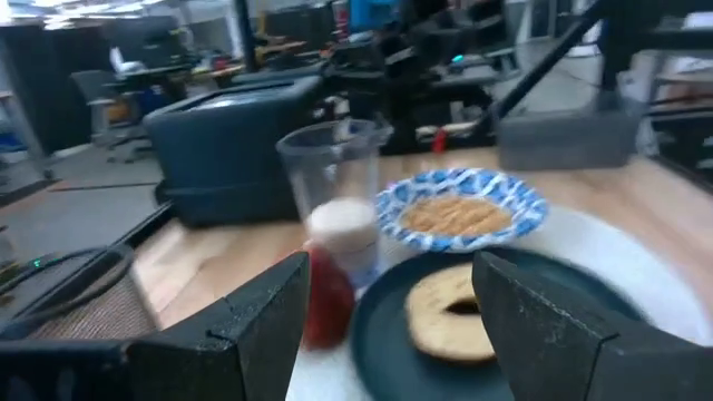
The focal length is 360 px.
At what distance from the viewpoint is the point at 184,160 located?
476mm

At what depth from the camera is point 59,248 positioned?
2448 millimetres

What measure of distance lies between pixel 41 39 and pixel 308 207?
17.064ft

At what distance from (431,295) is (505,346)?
21.7cm

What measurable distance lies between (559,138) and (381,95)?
1.035 ft

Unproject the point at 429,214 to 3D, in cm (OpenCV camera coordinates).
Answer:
(8.3, 1.2, 43.0)

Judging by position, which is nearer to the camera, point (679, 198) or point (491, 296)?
point (491, 296)

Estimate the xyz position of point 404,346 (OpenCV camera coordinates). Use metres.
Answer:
(0.033, 0.105, 0.264)

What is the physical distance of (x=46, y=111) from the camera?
400.1 cm

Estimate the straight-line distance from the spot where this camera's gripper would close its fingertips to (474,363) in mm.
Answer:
173

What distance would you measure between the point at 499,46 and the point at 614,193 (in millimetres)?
253

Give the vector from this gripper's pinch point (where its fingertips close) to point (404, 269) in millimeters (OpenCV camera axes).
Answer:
(31, 39, 216)

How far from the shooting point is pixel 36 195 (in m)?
3.615

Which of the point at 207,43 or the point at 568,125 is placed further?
the point at 207,43

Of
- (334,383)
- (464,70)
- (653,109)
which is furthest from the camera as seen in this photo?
(464,70)

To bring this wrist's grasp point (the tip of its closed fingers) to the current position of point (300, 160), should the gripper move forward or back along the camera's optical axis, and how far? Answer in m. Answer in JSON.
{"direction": "forward", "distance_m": 0.179}

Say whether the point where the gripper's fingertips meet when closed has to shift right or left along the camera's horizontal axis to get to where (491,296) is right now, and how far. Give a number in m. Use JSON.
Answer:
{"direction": "right", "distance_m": 0.024}

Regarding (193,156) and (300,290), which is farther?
(193,156)

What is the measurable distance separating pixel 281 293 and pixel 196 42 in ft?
17.682

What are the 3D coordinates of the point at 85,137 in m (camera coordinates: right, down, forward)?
(-3.330, -0.806, 4.330)

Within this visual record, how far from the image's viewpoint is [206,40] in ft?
15.163

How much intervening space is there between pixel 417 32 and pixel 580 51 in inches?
13.58

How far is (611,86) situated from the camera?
24.14 inches

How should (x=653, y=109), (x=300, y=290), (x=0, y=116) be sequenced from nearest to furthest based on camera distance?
(x=300, y=290), (x=653, y=109), (x=0, y=116)

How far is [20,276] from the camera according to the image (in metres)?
2.175

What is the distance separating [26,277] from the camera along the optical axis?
2.181 m

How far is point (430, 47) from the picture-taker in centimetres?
48.0
